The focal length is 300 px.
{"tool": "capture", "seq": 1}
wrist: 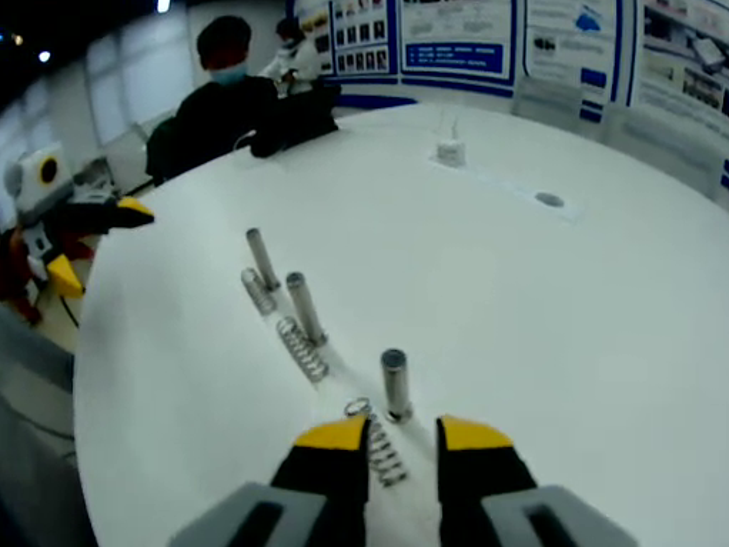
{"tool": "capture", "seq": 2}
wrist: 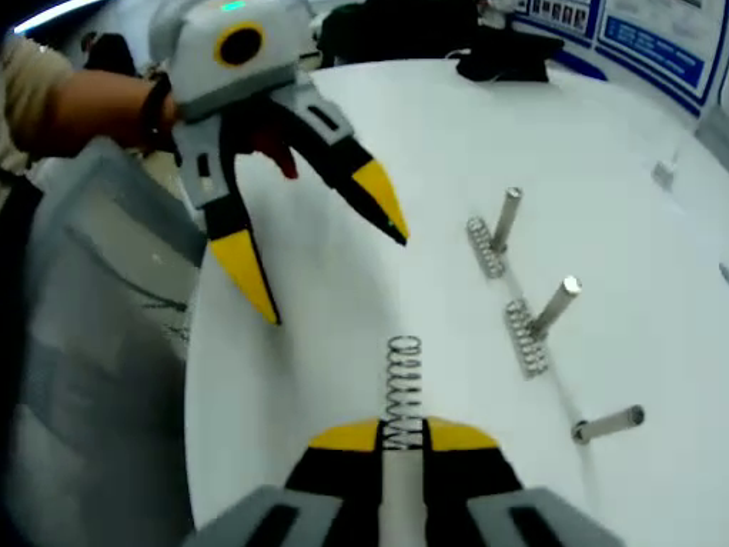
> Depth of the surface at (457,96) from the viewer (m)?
roughly 0.412 m
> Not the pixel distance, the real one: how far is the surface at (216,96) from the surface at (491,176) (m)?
roughly 0.258 m
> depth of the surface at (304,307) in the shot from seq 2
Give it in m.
roughly 0.209 m
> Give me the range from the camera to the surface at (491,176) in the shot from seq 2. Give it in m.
roughly 0.276 m
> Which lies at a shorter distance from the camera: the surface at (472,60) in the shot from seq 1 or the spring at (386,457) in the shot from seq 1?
the spring at (386,457) in the shot from seq 1
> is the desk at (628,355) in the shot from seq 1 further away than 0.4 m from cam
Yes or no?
no
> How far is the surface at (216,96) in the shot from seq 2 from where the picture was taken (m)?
roughly 0.132 m
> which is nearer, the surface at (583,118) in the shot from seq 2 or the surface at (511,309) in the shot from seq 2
the surface at (511,309) in the shot from seq 2
